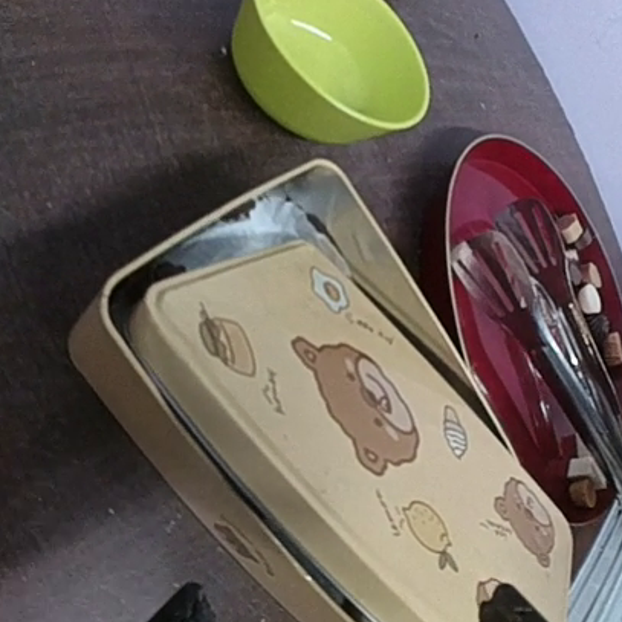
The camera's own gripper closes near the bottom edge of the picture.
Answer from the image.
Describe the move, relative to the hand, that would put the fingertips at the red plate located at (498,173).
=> Right: 12.2 centimeters / up: 5.3 centimeters / forward: 35.4 centimeters.
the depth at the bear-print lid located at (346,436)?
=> 15.7 centimeters.
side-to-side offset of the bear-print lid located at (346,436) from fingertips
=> Left: 0.1 centimeters.
